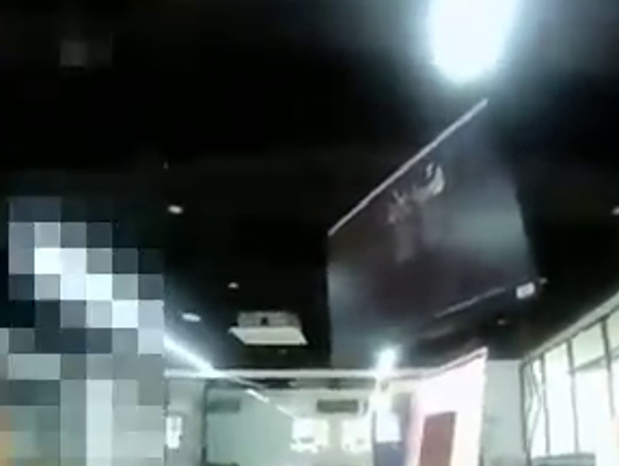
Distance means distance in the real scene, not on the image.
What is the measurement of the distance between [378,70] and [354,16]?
32.7 cm

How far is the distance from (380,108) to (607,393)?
378.6 centimetres

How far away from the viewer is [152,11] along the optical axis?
5.995 feet

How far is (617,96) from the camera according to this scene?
208.2 centimetres

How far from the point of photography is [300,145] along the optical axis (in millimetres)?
2559

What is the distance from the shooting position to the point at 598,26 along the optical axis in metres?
1.76

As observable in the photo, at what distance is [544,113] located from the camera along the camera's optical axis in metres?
2.28

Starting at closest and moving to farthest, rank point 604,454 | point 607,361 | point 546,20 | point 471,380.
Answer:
1. point 604,454
2. point 471,380
3. point 546,20
4. point 607,361

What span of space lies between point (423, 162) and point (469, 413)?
1.510ft

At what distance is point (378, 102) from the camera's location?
2.29 metres

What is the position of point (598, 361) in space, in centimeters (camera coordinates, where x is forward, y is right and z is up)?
(403.0, 308.0, -127.0)

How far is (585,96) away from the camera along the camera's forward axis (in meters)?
2.13

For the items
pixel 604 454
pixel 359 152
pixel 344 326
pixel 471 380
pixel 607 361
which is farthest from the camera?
pixel 607 361

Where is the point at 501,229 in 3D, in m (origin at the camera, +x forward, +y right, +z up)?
(0.635, 0.281, 0.011)

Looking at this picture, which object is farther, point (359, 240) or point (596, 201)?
point (596, 201)

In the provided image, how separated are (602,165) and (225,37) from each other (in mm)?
2385

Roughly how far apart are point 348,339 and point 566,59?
195.8cm

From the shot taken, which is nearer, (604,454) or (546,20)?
(604,454)

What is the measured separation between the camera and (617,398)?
3641 millimetres

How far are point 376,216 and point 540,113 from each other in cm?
186.7

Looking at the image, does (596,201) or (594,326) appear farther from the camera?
(594,326)

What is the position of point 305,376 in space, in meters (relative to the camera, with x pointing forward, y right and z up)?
(4.690, -0.054, -1.519)

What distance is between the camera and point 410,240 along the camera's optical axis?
83.2 cm
